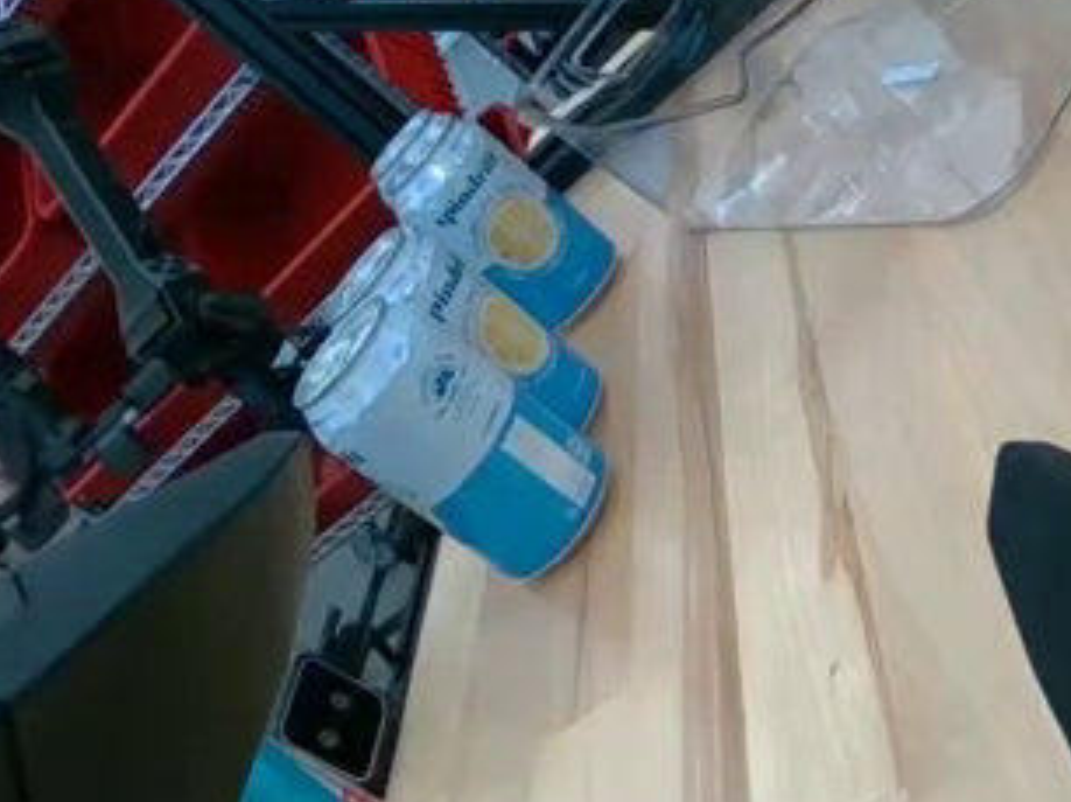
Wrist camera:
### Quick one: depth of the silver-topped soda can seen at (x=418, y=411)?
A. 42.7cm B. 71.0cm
A

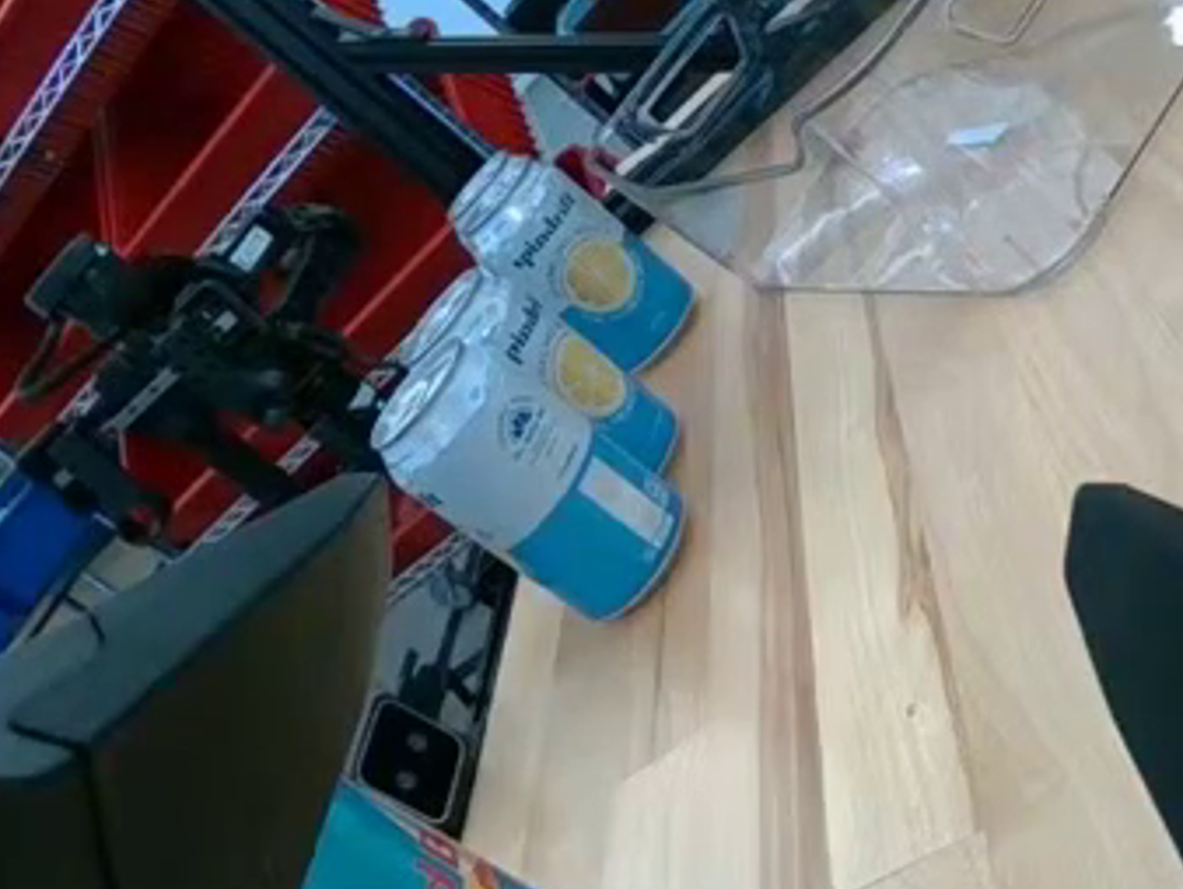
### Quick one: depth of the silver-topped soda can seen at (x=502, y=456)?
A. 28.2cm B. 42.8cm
B

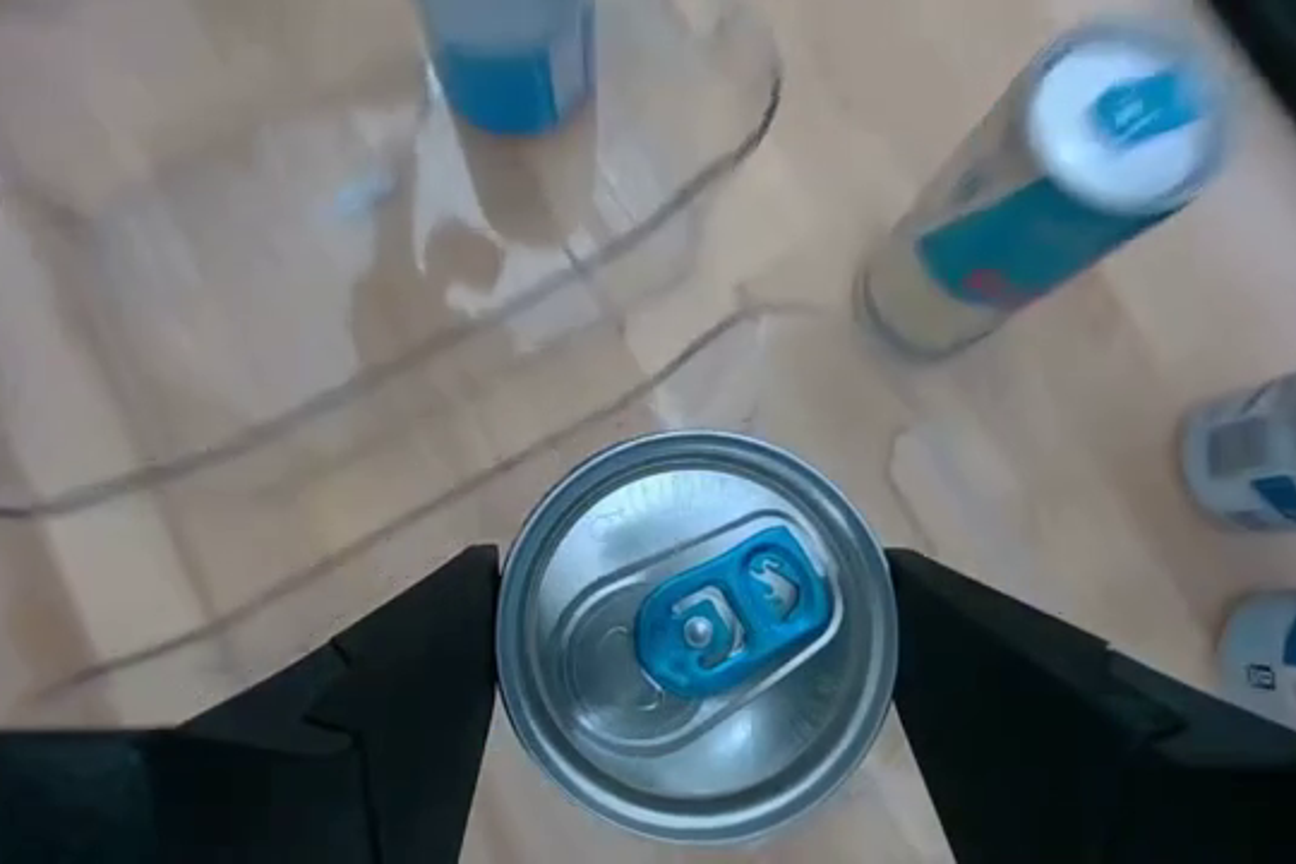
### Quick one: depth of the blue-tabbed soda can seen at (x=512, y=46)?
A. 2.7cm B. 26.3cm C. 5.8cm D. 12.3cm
B

